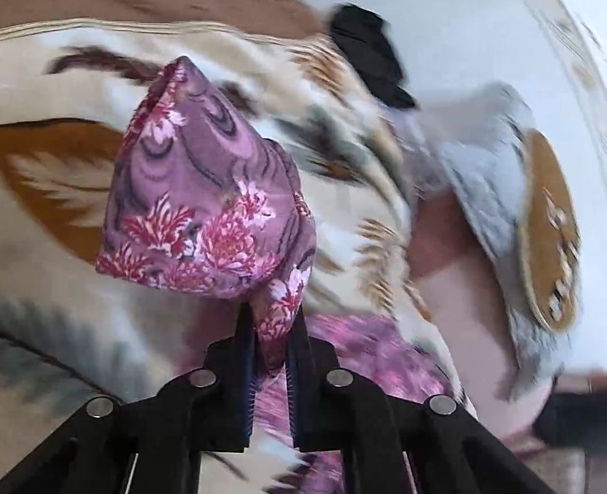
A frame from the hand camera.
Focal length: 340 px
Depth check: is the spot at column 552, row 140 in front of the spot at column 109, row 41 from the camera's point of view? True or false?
false
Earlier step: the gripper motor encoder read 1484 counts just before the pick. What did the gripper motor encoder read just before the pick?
1484 counts
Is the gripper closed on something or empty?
The gripper is closed on a piece of purple floral fabric.
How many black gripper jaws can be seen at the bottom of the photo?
There are two black gripper jaws.
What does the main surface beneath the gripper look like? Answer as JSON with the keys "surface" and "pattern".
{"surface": "cream and brown fabric", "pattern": "leaves or feathers"}
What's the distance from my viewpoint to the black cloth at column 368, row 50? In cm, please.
61.1cm
